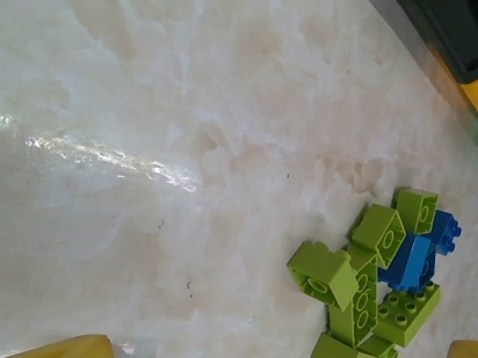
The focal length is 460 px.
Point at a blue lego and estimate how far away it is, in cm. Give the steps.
Location: (402, 277)
Endpoints: (395, 290), (412, 234)
Size in pixels = sqrt((412 - 395)^2 + (290 - 234)^2) = 59 px
Physical size: about 4.2 cm
Depth = focal length * physical size / size in pixels = 460 * 4.2 / 59 = 32.7 cm
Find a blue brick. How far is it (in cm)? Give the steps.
Location: (444, 231)
Endpoints: (438, 252), (451, 214)
Size in pixels = sqrt((451 - 438)^2 + (252 - 214)^2) = 40 px
Physical size: about 3.5 cm
Depth = focal length * physical size / size in pixels = 460 * 3.5 / 40 = 40.2 cm
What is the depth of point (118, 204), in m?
0.176
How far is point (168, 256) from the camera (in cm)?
20.1
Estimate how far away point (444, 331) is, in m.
0.547
